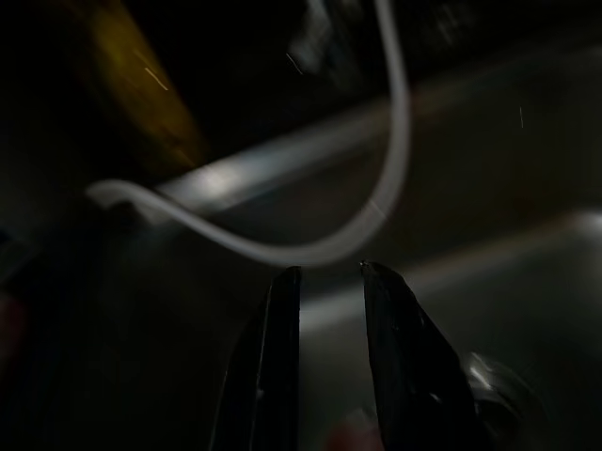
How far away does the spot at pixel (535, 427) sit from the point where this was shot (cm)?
29.3 cm
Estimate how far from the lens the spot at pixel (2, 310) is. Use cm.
25.5 cm
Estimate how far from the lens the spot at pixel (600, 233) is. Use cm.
36.2 cm
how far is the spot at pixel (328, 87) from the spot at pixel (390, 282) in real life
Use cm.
31.8 cm
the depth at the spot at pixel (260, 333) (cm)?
7.5 cm
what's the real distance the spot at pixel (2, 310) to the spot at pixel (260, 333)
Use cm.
26.6 cm
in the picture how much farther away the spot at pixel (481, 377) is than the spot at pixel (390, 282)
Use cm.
23.8 cm
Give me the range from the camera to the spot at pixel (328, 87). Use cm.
37.6 cm
